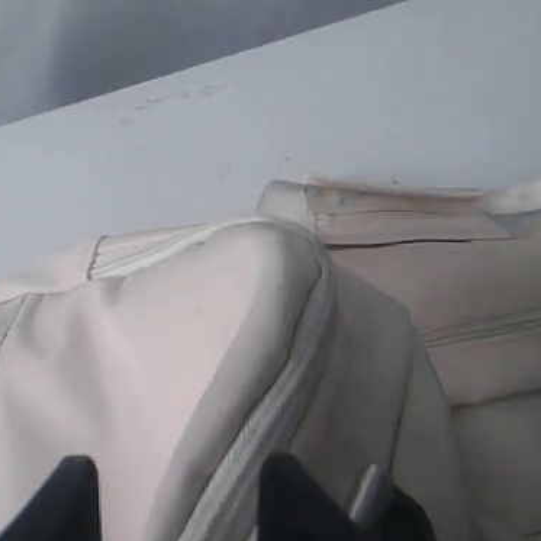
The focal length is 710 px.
Horizontally, the zipper at pixel <535, 319> is offset from the gripper to the right.
To grasp the bag at pixel <512, 279>, the jaws have to slide right.
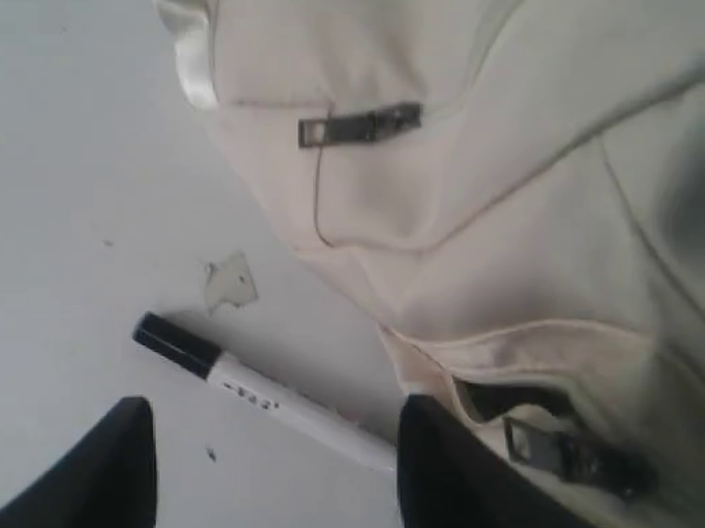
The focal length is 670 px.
Horizontally, the black clip at pixel <573, 459> is offset from the gripper to the right.
To grasp the zipper slider at pixel <372, 126>, the jaws have to slide right.
